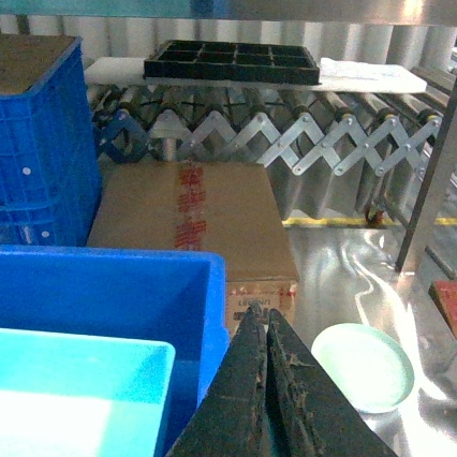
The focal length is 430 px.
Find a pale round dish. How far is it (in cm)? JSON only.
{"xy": [363, 359], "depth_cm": 79.7}
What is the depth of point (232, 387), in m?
0.072
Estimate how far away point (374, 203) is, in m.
1.819
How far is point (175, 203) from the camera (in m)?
0.913
